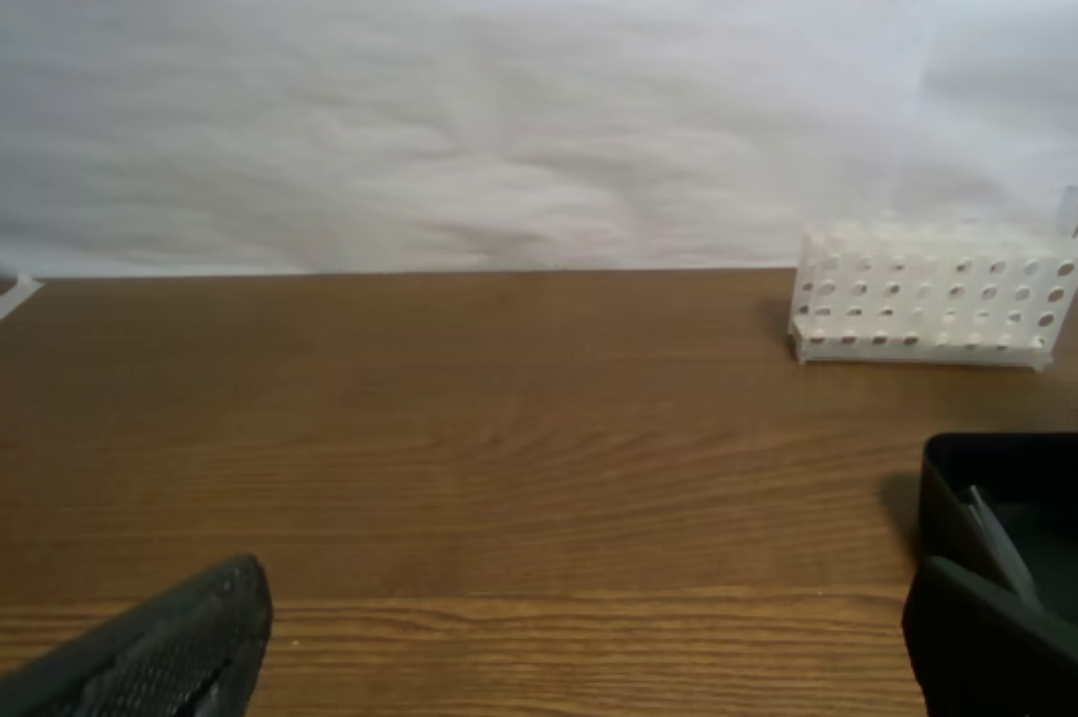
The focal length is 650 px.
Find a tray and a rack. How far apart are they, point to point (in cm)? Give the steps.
Tray: at (1000, 476), depth ≈ 34.1 cm
Rack: at (933, 295), depth ≈ 45.1 cm
Gap in the image plane ≈ 10.9 cm
Depth gap = 45.1 - 34.1 = 11.0 cm
Distance = sqrt(gap in the image plane^2 + depth gap^2) = sqrt(10.9^2 + 11.0^2) = 15.5 cm
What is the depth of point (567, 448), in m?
0.399
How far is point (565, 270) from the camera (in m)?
0.633
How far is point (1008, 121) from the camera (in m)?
0.570
